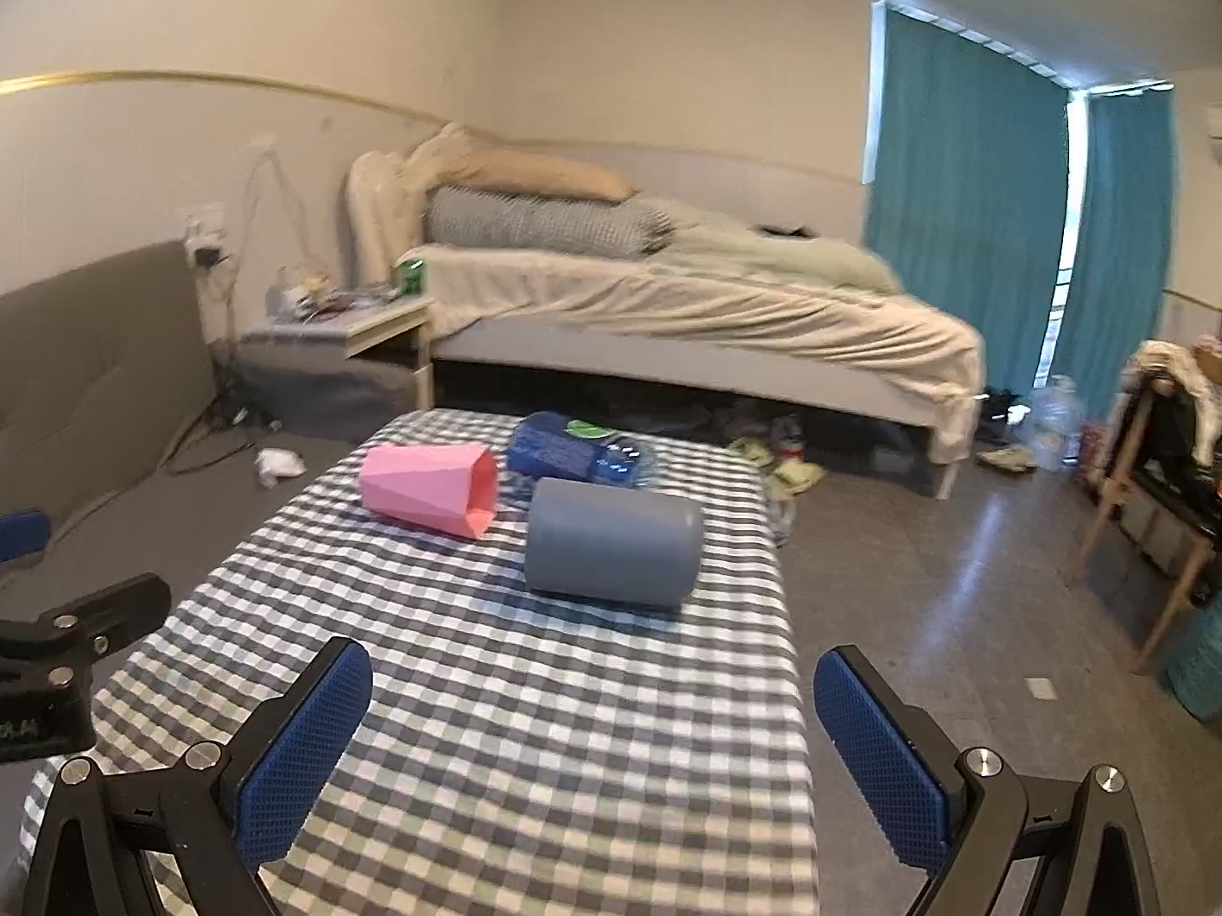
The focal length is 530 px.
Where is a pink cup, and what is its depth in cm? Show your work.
Pixel: (433, 487)
Edge pixels: (428, 445), (428, 529)
Size in the image = 529 - 445 = 84 px
Physical size ≈ 6.1 cm
Distance from the camera = focal length × physical size / size in the image = 530 × 6.1 / 84 = 38.5 cm
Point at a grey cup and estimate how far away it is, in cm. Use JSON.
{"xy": [611, 546], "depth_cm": 29.9}
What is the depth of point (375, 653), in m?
0.275
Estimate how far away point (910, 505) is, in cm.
154.4
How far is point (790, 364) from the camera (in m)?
1.493
